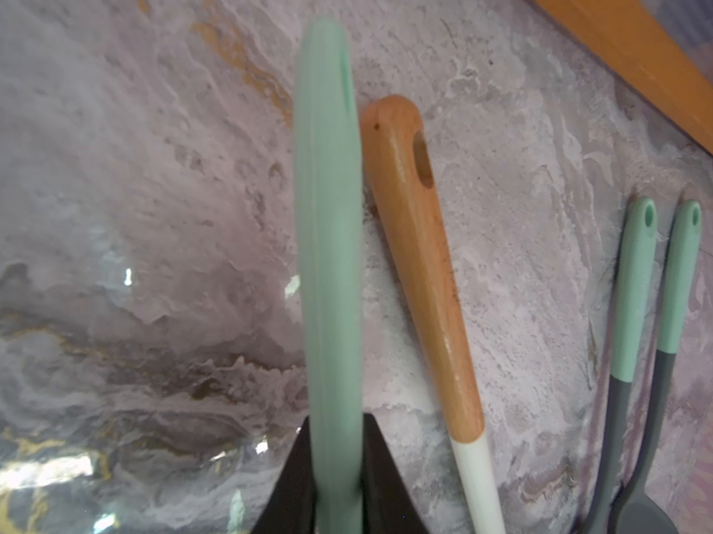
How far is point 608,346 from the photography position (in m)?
0.220

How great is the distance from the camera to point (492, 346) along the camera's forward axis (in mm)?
153

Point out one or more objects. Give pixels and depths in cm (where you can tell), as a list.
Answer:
- mint handle (329, 230)
- wooden handle (417, 258): 10.1 cm

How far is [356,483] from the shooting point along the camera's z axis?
69 millimetres

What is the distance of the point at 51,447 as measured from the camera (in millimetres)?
69

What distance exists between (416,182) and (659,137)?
224 mm

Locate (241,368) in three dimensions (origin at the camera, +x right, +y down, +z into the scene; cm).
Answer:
(-3.6, 2.9, 9.1)

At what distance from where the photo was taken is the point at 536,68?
0.139 m

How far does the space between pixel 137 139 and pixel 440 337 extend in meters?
0.109

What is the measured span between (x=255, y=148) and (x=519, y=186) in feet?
0.399

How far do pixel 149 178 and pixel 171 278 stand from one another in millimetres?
24

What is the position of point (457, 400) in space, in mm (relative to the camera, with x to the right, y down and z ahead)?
(40, 50, 124)

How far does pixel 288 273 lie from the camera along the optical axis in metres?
0.094

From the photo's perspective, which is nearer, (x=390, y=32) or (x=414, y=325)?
(x=390, y=32)

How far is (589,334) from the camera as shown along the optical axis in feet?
0.667

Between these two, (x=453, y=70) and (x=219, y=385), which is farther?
(x=453, y=70)

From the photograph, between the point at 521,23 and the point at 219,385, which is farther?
the point at 521,23

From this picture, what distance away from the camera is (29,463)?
6.8 cm
